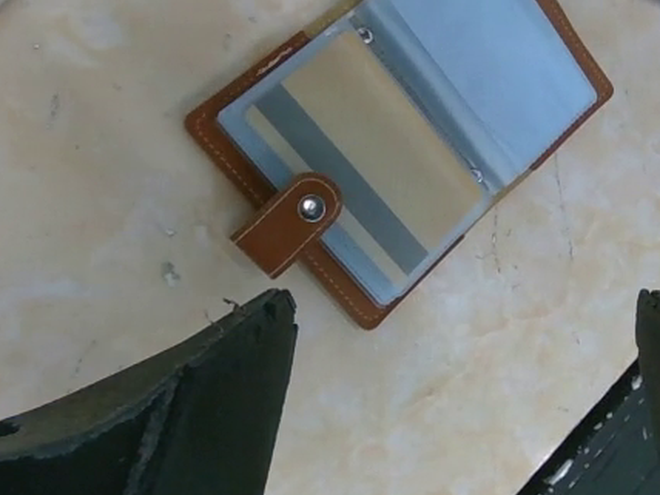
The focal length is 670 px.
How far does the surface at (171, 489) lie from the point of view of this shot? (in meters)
0.094 m
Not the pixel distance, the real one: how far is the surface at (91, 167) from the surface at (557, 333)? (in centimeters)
20.0 cm
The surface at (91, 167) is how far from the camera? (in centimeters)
23.9 cm
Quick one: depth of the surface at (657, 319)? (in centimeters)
12.1 cm
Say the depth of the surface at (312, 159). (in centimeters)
25.0 cm
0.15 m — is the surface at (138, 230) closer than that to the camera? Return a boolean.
False
